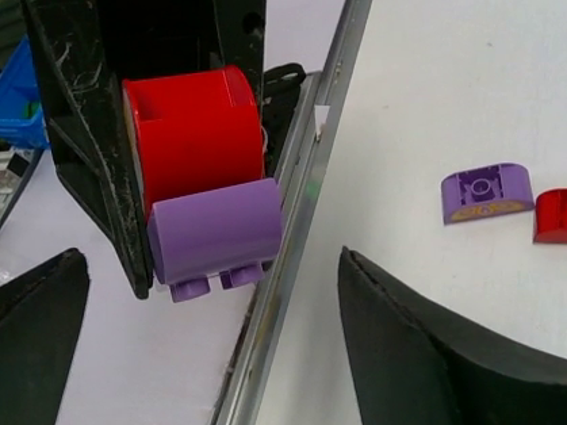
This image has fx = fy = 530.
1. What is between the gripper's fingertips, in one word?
Nothing
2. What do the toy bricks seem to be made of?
Shiny plastic
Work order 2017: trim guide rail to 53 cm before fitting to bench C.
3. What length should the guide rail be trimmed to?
53 cm
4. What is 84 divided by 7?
84 divided by 7 is 12.
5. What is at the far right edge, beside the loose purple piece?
It is a red toy brick, partly cut off by the edge of the photo.
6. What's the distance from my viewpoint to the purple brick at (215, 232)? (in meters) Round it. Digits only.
0.13
